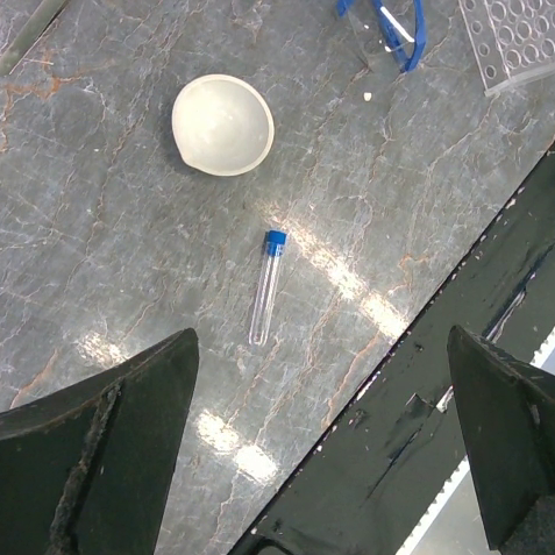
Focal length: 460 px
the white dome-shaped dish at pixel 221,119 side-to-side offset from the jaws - left 6.9 centimeters
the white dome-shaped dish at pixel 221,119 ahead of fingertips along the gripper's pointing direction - 19.5 centimeters
